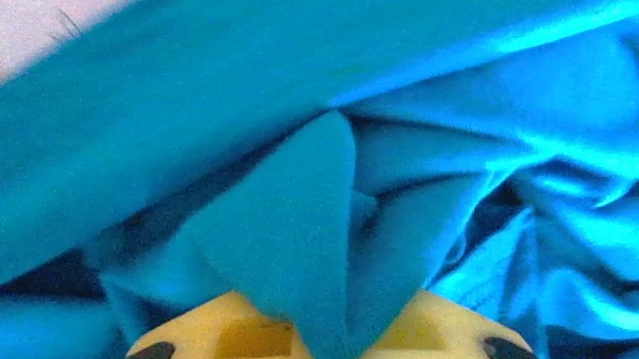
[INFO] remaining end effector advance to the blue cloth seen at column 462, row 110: 3.9 centimetres.
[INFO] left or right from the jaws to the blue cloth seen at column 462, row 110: Right.
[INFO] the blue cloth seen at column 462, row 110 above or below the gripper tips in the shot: Above.
